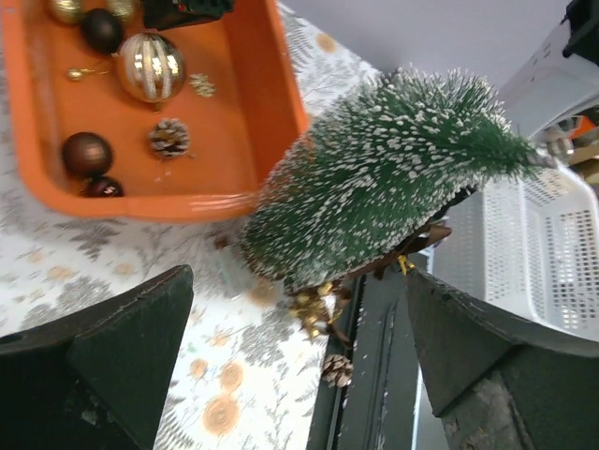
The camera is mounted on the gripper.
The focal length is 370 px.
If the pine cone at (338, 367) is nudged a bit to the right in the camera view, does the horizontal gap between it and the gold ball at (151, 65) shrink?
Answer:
no
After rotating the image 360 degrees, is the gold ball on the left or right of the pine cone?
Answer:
left
